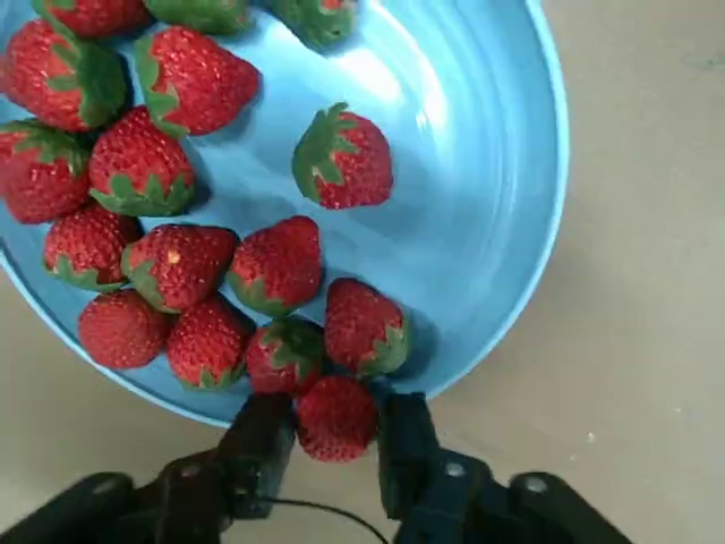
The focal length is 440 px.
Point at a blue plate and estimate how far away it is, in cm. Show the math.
Position in the image: (457, 78)
Edges: (207, 197), (563, 197)
Size in pixels = 563 − 207 = 356 px
Real size ≈ 12.5 cm
Distance from the camera = focal length × real size / size in pixels = 440 × 12.5 / 356 = 15.4 cm
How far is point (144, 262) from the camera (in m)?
0.147
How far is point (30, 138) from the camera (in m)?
0.137
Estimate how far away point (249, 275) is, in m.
0.148
